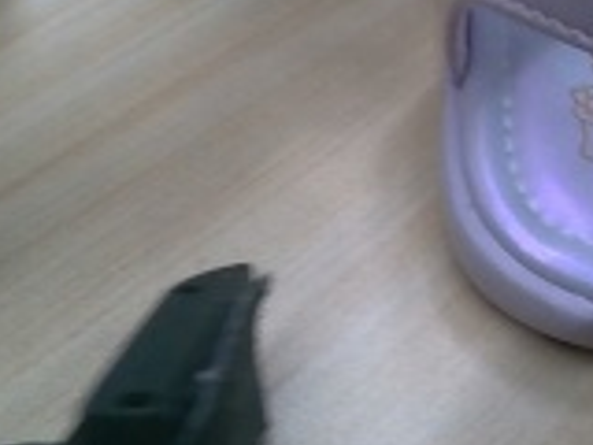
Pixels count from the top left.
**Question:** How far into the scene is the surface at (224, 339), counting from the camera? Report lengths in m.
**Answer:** 0.081 m

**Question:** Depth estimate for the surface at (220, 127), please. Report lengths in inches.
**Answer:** 5.6 in

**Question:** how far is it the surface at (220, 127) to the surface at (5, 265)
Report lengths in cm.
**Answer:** 4.1 cm

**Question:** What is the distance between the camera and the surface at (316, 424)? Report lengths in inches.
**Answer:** 4.4 in

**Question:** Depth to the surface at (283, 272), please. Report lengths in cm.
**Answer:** 12.5 cm

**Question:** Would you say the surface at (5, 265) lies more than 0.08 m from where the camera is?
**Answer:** yes

